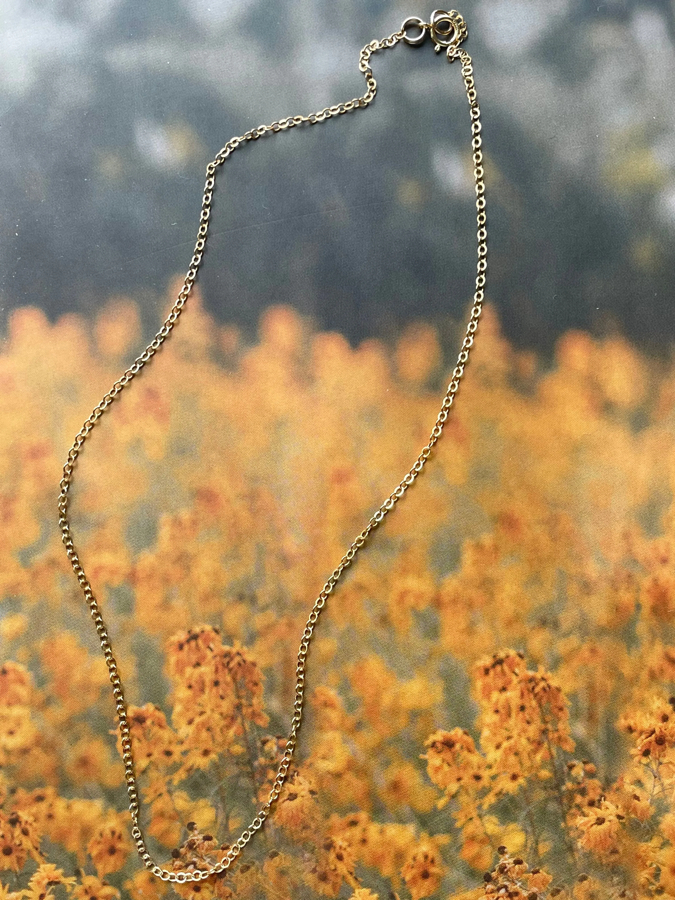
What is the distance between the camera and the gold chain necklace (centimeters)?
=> About 28.2 centimetres.
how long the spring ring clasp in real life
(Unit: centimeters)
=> Looks like 1.4 centimetres.
